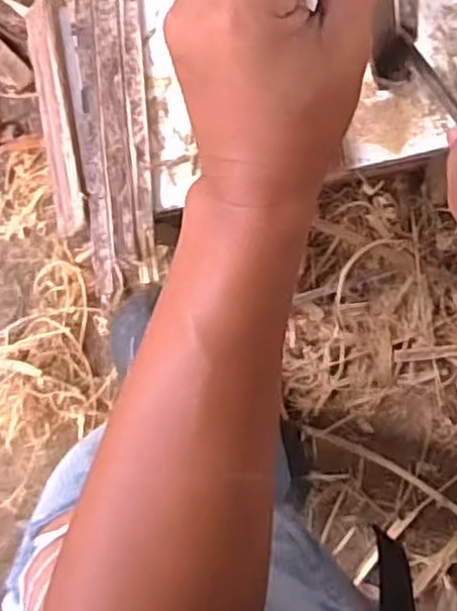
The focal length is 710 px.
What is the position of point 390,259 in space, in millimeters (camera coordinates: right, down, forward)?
(182, -55, 775)

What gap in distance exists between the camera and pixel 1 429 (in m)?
0.83

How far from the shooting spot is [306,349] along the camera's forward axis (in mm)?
810

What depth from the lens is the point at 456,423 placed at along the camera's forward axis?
31.07 inches

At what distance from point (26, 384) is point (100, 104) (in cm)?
38.9

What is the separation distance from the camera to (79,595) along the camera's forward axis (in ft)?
0.94

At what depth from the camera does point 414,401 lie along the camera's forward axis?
31.37 inches

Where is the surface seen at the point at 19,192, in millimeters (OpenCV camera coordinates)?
(-245, -141, 868)

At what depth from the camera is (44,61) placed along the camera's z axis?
54.3 centimetres

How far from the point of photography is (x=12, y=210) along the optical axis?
0.87 metres

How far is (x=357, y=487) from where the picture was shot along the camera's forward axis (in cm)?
80.1

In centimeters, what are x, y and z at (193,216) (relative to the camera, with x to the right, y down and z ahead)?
(-1.4, -3.8, 29.1)

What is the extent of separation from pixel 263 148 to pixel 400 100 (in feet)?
0.91

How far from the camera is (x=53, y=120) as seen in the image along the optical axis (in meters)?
0.54

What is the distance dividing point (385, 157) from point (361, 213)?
0.27 metres
